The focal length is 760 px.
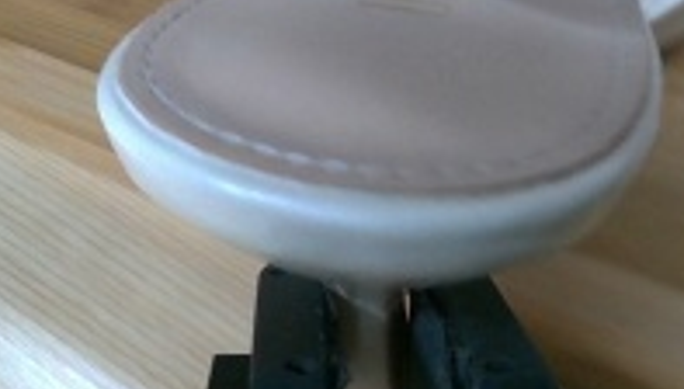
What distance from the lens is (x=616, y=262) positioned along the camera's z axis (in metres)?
0.137

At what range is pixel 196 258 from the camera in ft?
0.493

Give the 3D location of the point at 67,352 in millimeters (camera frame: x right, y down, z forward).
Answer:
(-52, 30, 138)

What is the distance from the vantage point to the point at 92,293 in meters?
0.147

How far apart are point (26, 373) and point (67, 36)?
0.099 metres

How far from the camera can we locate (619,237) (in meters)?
0.141

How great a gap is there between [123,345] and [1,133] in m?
0.074

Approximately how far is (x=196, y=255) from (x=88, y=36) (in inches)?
3.13

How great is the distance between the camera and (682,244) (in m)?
0.139

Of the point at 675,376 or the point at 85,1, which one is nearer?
the point at 675,376

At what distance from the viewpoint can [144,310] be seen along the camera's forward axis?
143 mm

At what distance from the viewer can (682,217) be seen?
143mm

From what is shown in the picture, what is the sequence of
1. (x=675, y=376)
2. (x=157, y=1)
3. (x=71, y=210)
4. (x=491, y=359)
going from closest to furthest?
(x=491, y=359) < (x=675, y=376) < (x=71, y=210) < (x=157, y=1)

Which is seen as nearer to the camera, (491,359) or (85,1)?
(491,359)

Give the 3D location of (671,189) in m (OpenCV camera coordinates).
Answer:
(0.063, -0.001, 0.148)

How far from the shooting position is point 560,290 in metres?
0.125

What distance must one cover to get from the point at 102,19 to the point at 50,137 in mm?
45
